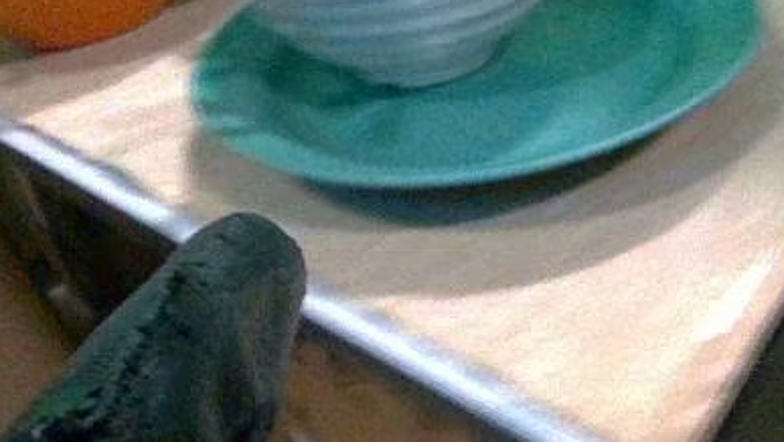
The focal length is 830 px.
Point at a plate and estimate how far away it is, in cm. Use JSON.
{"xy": [535, 61], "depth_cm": 34.7}
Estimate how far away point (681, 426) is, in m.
0.201
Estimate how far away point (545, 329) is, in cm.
23.2
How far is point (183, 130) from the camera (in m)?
0.352
